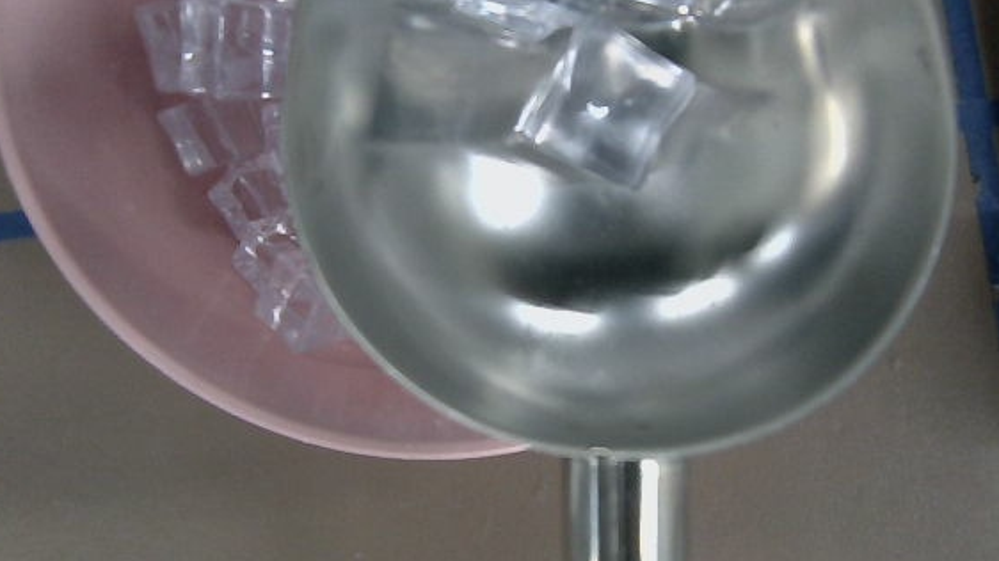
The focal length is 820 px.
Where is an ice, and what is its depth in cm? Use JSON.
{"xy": [601, 116], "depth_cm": 13.5}
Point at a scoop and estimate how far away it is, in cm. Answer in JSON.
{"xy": [633, 329], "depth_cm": 12.3}
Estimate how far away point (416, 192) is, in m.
0.126
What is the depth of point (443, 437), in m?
0.178
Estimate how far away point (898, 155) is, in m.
0.122
